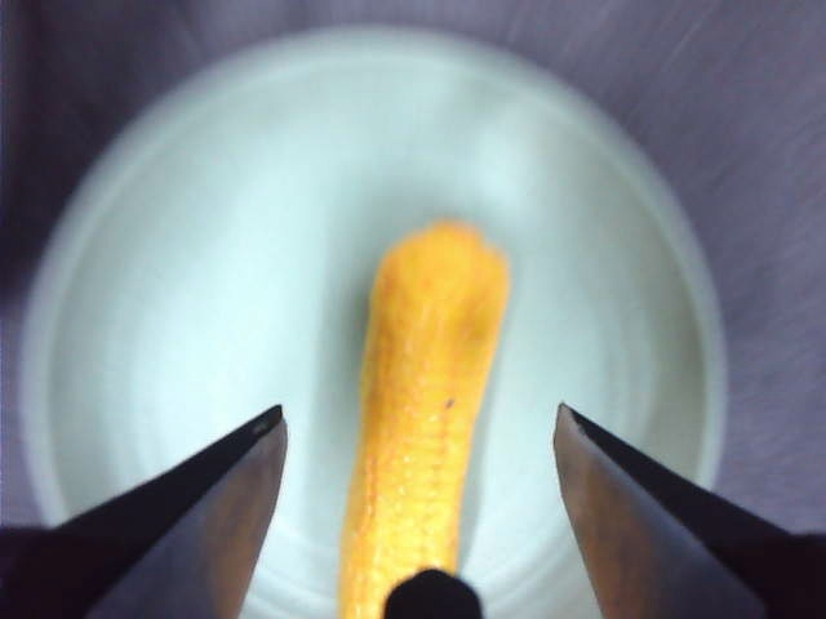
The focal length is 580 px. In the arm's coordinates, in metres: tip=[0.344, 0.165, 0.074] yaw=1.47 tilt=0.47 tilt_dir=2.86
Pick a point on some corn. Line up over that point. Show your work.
Corn: pixel (427, 413)
Going straight down, the gripper lands at: (413, 411)
Error right in the picture ≈ 0.004 m
Error up in the picture ≈ -0.001 m
Picture right, in the arm's axes = (cos(yaw), sin(yaw)) = (cos(1.47), sin(1.47)) = (0.101, 0.995)
Picture up, in the arm's axes = (-sin(yaw), cos(yaw)) = (-0.995, 0.101)
Move = error right × picture right + error up × picture up = 0.004 × (0.101, 0.995) + (-0.001) × (-0.995, 0.101) = (0.001, 0.004) m
Target = tip + move = (0.344, 0.165) + (0.001, 0.004) = (0.345, 0.169) m
Distance to move = √(0.001² + 0.004²) = 0.004 m
Already lined up (within 0.02 m)? 0.004 < 0.02, so yes
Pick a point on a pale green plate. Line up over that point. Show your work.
Pale green plate: pixel (168, 257)
Going straight down, the gripper lands at: (413, 411)
Error right in the picture ≈ -0.074 m
Error up in the picture ≈ 0.044 m
Picture right, in the arm's axes = (cos(yaw), sin(yaw)) = (cos(1.47), sin(1.47)) = (0.101, 0.995)
Picture up, in the arm's axes = (-sin(yaw), cos(yaw)) = (-0.995, 0.101)
Move = error right × picture right + error up × picture up = -0.074 × (0.101, 0.995) + 0.044 × (-0.995, 0.101) = (-0.051, -0.069) m
Target = tip + move = (0.344, 0.165) + (-0.051, -0.069) = (0.293, 0.096) m
Distance to move = √((-0.051)² + (-0.069)²) = 0.086 m
Already lined up (within 0.02 m)? 0.086 ≥ 0.02, so no
